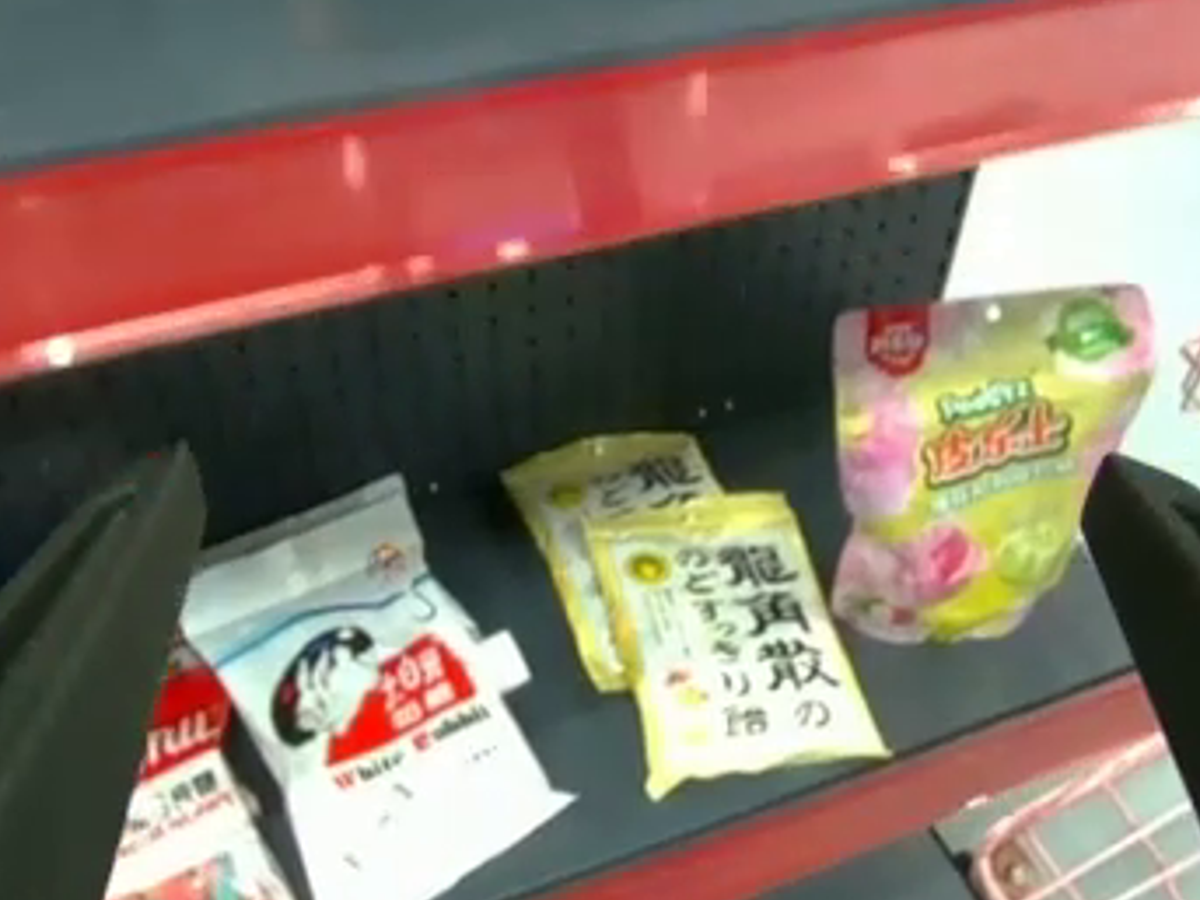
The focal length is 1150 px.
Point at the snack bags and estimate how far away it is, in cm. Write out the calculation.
Location: (743, 611)
Edge pixels: (628, 657), (826, 610)
Apparent size = sqrt((826 - 628)**2 + (657 - 610)**2) = 204 px
Real size ~ 12.0 cm
Distance = focal length * real size / apparent size = 1150 * 12.0 / 204 = 67.6 cm
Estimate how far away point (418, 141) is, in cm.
25.8
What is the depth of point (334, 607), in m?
0.62
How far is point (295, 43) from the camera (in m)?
0.27
